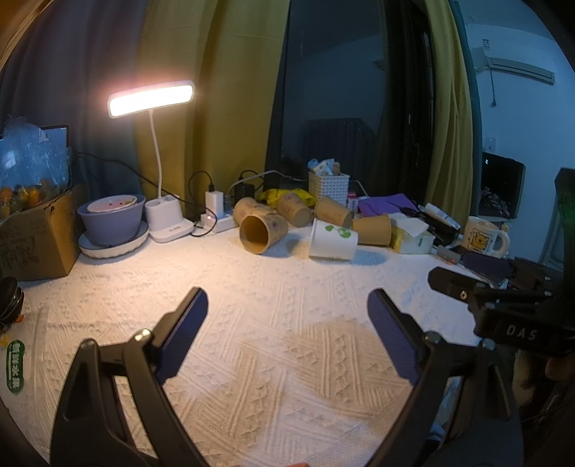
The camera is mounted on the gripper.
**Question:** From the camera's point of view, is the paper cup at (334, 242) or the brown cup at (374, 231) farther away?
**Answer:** The brown cup

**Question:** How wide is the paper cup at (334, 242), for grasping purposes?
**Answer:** 3.2 in

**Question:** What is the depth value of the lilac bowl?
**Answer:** 12.7 in

